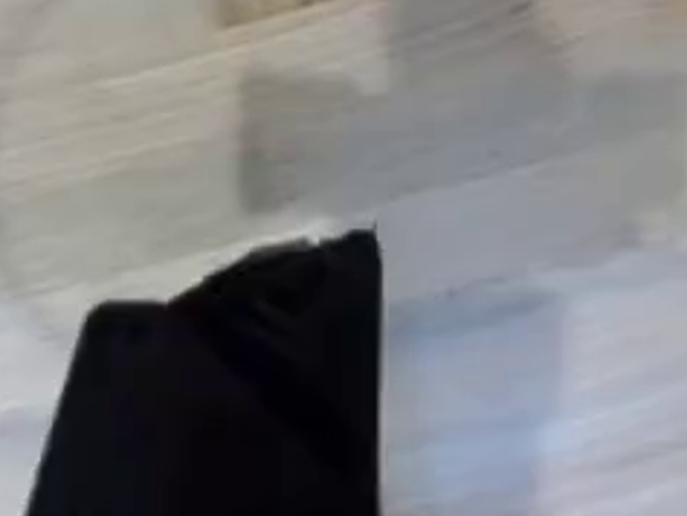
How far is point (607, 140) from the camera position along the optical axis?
18.22 inches

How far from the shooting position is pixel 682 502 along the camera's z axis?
50.3cm

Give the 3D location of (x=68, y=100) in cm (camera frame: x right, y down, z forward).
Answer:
(-11.8, -6.8, 45.2)

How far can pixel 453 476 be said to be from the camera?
49.6 cm

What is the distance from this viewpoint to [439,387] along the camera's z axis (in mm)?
486

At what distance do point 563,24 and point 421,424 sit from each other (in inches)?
7.53

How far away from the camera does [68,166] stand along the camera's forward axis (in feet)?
1.505

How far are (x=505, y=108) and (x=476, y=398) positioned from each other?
0.133 metres

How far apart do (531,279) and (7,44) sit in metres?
0.250

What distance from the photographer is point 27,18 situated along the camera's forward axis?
444 millimetres

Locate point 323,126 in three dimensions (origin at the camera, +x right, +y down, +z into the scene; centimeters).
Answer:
(-0.9, -5.8, 45.8)

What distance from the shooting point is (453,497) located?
498 millimetres

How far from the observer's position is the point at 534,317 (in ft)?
1.574

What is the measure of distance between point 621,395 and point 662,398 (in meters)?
0.019

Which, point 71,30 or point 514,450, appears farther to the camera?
point 514,450

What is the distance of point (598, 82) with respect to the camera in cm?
45.7

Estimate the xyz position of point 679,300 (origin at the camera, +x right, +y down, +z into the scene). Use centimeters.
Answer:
(15.4, 1.9, 48.0)

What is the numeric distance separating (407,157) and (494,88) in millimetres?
49

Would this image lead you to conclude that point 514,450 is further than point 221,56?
Yes

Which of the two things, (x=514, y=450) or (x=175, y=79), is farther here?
(x=514, y=450)

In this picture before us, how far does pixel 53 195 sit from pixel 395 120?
152 millimetres
